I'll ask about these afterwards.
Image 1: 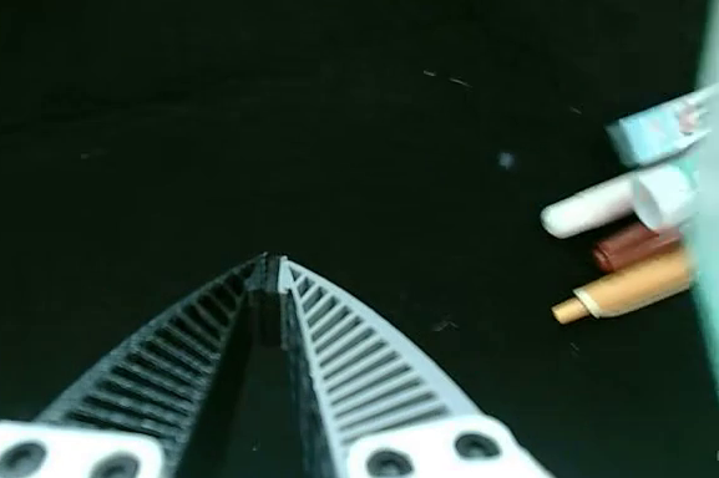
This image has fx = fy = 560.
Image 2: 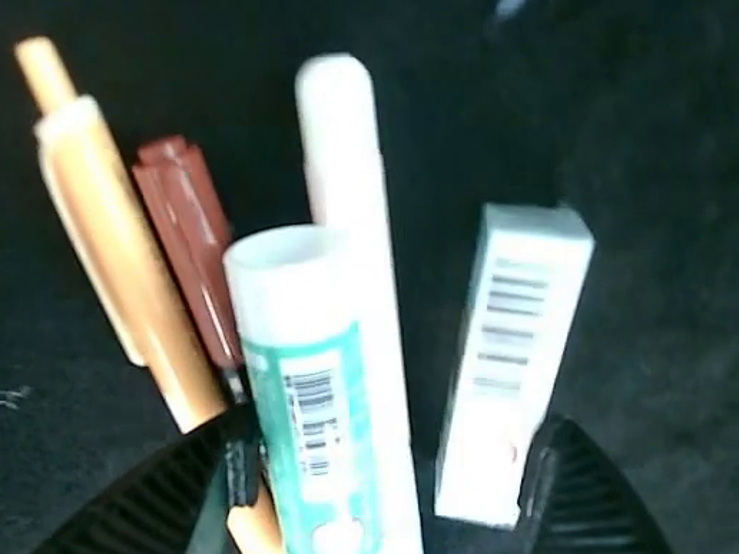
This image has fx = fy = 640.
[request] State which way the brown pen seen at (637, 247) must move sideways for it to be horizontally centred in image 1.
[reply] left
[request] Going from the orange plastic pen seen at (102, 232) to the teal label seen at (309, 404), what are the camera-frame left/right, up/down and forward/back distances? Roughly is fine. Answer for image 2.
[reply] right by 4cm, down by 3cm and back by 1cm
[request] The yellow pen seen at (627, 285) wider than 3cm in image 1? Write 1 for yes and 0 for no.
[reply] 0
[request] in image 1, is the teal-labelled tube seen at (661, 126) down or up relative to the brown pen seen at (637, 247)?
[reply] up
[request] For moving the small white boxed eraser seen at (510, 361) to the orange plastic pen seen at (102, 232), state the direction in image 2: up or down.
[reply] up
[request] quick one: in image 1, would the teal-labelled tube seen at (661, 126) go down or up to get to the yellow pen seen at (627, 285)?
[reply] down
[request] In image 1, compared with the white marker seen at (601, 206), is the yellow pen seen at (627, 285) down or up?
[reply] down
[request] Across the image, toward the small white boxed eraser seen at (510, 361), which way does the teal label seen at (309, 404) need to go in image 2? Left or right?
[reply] right
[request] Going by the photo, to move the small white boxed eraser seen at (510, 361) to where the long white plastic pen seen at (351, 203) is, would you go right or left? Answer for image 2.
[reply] left
